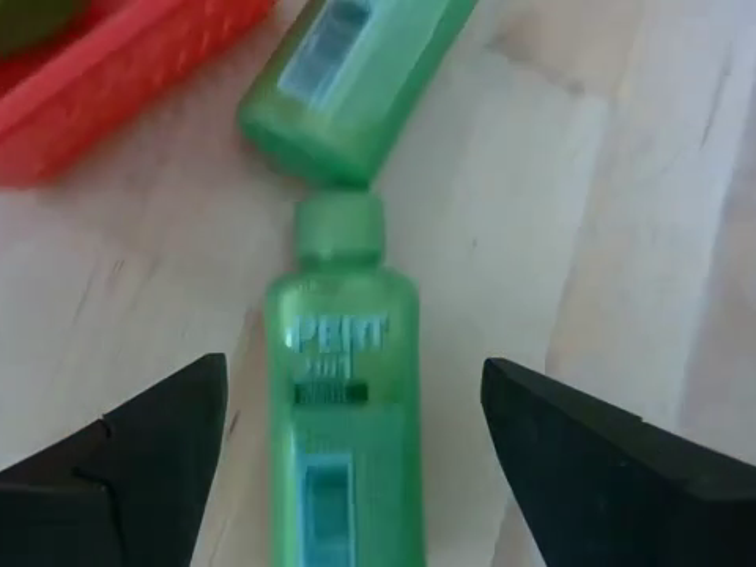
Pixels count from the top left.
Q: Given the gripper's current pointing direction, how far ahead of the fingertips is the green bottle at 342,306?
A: 18 mm
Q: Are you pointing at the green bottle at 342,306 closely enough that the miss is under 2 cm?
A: yep
